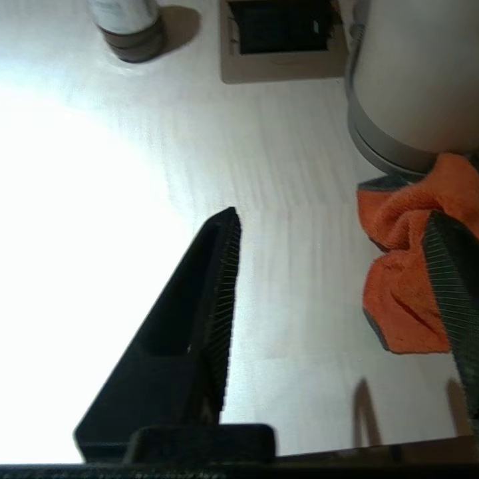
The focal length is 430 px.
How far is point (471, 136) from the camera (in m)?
0.338
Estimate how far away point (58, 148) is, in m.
0.412
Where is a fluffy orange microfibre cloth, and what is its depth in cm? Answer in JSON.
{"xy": [397, 203], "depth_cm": 33.3}
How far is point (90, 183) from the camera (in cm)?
39.8
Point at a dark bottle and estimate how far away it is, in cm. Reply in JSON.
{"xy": [126, 24], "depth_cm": 41.0}
